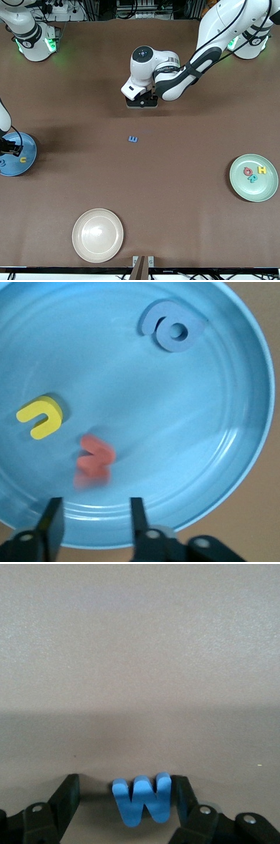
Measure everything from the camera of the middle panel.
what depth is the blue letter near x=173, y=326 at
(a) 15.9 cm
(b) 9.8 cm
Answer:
a
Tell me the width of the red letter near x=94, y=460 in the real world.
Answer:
2.5 cm
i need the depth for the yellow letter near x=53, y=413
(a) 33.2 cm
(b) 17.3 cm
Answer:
b
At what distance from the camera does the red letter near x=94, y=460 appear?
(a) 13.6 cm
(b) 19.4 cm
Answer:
b
